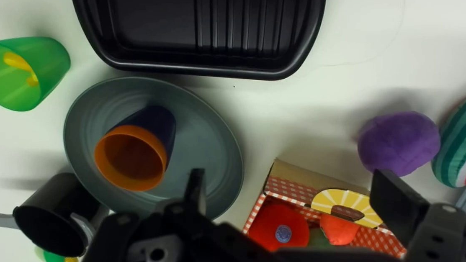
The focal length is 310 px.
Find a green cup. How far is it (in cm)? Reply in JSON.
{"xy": [20, 79], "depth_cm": 37.2}
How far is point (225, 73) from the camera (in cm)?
34.4
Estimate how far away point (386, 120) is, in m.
0.343
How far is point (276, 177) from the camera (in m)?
0.368
